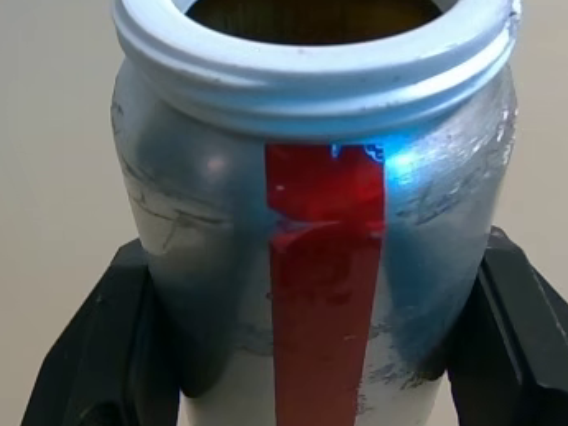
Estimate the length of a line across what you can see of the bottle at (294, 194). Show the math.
Real size ≈ 4.7 cm
Endpoints: (127, 187), (494, 204)
Size in the image = sqrt((494 - 127)^2 + (204 - 187)^2) = 367 px
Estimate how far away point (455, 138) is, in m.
0.073
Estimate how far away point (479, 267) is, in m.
0.098
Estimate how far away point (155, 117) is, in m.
0.075
